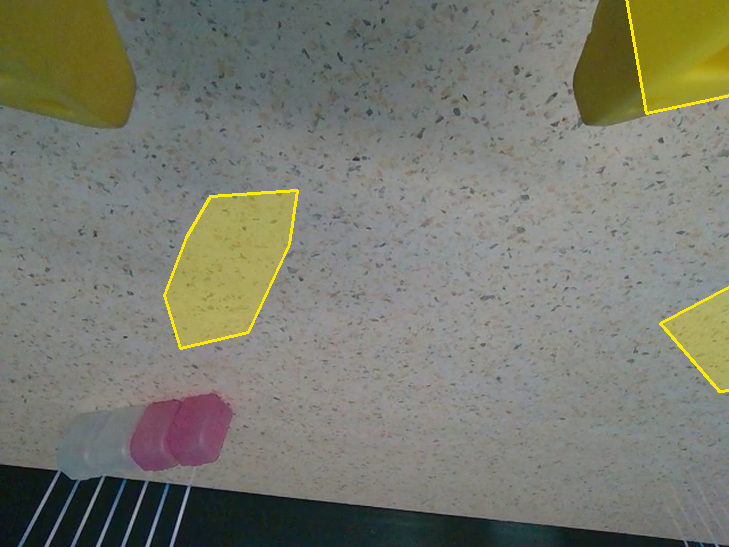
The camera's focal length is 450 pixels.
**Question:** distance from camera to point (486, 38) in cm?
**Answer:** About 15.1cm from the camera.

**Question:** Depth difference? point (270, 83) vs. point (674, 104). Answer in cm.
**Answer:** Point (270, 83) is farther by 8.3cm.

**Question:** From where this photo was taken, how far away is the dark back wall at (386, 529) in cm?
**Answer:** That's 40.7cm.

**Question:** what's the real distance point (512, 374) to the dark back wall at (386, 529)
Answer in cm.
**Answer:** About 22.8cm.

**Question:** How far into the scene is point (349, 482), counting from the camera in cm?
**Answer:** Point (349, 482) sits about 38.4cm away.

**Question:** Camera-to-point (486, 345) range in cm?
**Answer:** 25.9cm from the camera.

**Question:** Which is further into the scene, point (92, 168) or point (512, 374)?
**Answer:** Looks like point (512, 374).

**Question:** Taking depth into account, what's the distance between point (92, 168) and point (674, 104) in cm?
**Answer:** Estimated: 20.2cm.

